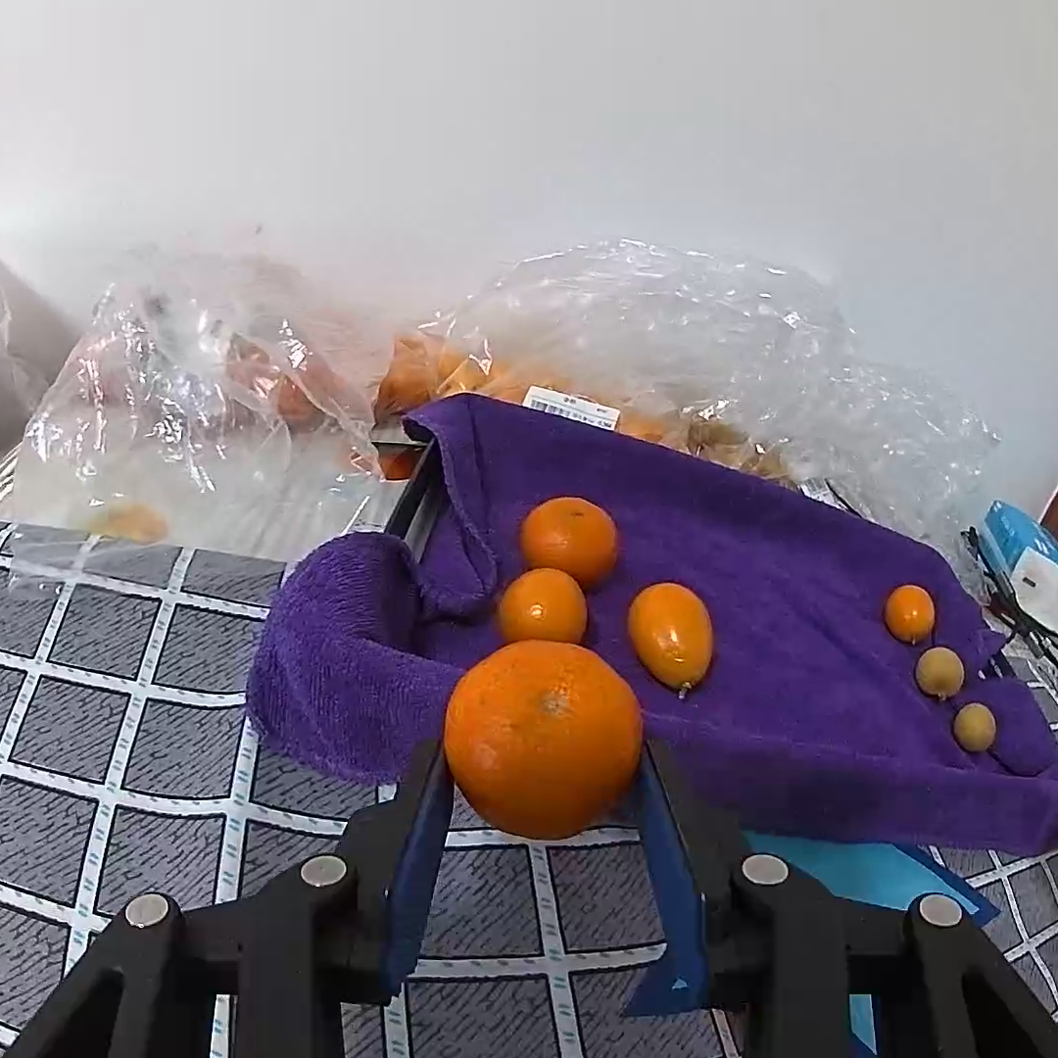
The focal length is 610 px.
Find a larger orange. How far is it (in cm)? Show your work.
Location: (543, 729)
Edges: (472, 805), (610, 667)
Span in pixels = √((610 - 472)² + (805 - 667)²) = 195 px
Real span ≈ 3.6 cm
Distance = focal length · real span / span in pixels = 610 · 3.6 / 195 = 11.3 cm
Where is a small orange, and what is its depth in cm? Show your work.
Location: (543, 601)
Edges: (499, 604), (586, 606)
Span in pixels = √((586 - 499)² + (606 - 604)²) = 87 px
Real span ≈ 3.0 cm
Distance = focal length · real span / span in pixels = 610 · 3.0 / 87 = 21.0 cm
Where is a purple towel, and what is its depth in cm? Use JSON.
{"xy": [783, 690], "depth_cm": 23.9}
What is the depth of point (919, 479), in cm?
41.7
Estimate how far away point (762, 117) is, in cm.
31.3
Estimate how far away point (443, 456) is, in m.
0.259
